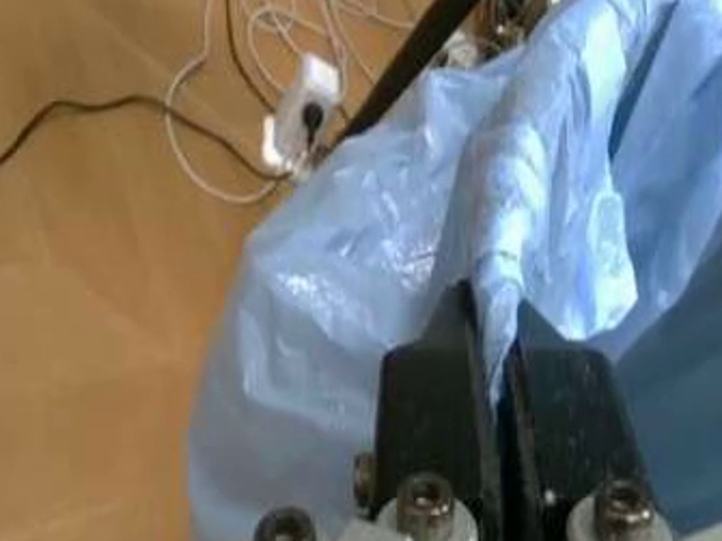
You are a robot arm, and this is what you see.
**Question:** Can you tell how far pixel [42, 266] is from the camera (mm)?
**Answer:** 971 mm.

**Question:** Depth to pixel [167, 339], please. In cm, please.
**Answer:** 101.8 cm, roughly.

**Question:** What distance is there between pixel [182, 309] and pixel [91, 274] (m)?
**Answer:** Somewhere around 0.126 m.

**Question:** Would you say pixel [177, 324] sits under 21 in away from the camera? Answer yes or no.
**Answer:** no

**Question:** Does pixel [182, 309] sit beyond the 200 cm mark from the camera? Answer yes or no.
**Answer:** no

